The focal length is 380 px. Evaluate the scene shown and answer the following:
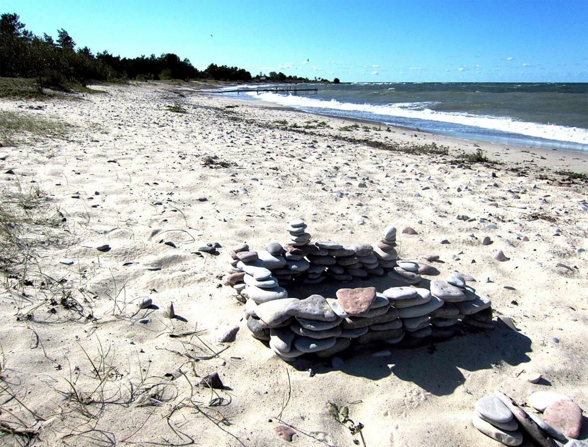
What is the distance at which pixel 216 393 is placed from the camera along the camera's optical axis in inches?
83.0

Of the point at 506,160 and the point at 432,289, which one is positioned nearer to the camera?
the point at 432,289

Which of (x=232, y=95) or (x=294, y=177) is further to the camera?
(x=232, y=95)

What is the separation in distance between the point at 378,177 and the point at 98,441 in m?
5.76

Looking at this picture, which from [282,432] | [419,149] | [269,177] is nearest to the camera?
[282,432]

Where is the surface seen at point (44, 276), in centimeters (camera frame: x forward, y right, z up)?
(286, -187, -40)

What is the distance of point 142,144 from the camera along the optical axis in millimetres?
7512

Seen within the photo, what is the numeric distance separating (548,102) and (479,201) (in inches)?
818

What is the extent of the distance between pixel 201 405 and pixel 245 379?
319 millimetres

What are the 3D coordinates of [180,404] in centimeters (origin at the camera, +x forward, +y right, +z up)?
(200, -59, -94)

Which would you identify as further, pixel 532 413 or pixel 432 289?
pixel 432 289

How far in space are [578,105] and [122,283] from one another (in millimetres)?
23768

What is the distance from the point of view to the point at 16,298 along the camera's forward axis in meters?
2.59

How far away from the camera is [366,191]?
5754 millimetres

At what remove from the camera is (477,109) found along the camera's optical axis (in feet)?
68.8

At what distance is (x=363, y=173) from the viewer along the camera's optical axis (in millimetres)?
6867

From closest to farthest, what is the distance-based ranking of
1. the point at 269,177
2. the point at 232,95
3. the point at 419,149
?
the point at 269,177 → the point at 419,149 → the point at 232,95

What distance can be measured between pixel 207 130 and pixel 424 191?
6370 mm

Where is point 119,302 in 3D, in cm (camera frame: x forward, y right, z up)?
(277, -126, -57)

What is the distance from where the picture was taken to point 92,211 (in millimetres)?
4145

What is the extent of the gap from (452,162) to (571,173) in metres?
2.23

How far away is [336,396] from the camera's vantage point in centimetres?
218

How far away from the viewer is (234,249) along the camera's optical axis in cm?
337
